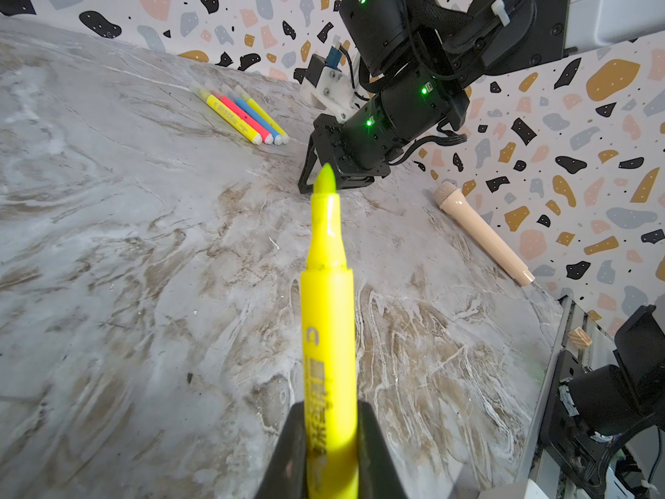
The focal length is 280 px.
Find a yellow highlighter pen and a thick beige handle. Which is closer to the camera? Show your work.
Yellow highlighter pen: at (328, 277), depth ≈ 6.8 cm
Thick beige handle: at (455, 205), depth ≈ 54.2 cm
Depths: 6.8 < 54.2
Closer to the camera: yellow highlighter pen
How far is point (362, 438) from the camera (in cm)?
6.9
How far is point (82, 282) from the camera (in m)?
0.199
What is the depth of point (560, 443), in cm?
30.5
